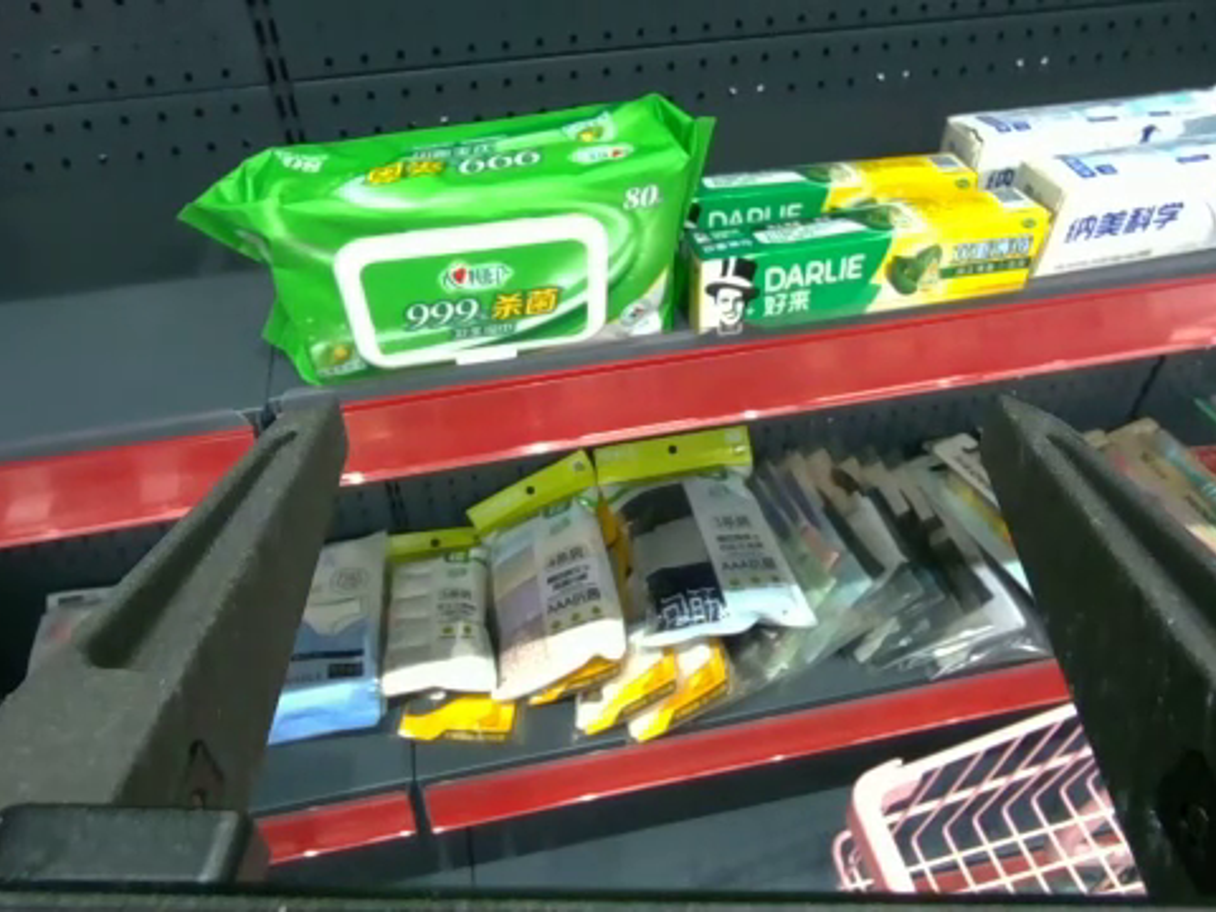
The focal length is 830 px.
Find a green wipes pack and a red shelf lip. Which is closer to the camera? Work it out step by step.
Green wipes pack: at (464, 241), depth ~ 35.3 cm
Red shelf lip: at (933, 350), depth ~ 46.3 cm
Comparison: 35.3 < 46.3
Answer: green wipes pack
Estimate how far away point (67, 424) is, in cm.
39.7
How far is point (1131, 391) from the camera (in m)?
1.03
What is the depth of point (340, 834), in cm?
75.3
